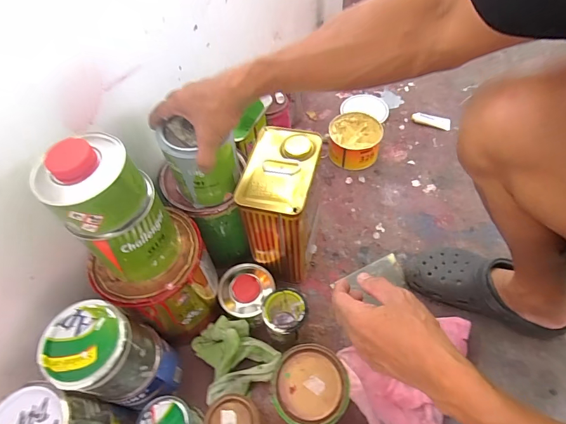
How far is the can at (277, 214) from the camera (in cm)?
65.8
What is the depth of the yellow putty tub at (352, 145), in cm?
86.8
